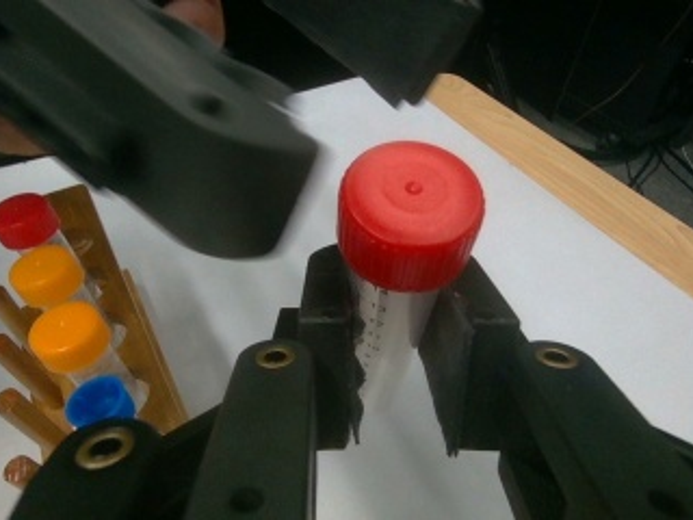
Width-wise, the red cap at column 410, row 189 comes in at 0.6 in.
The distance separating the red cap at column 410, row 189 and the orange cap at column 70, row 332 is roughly 5.1 in.
